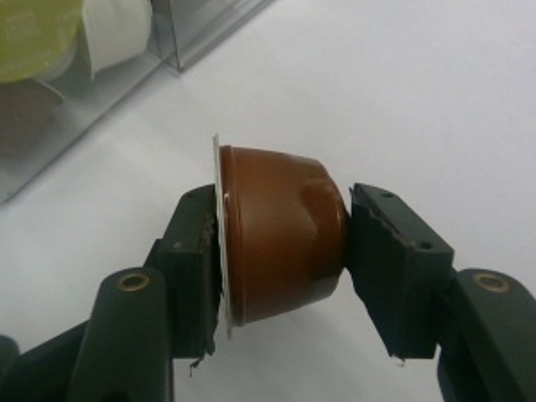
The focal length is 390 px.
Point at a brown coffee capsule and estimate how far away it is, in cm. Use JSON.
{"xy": [280, 243], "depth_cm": 8.8}
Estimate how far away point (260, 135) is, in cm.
18.5
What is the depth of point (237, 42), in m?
0.210
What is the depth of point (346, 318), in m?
0.150
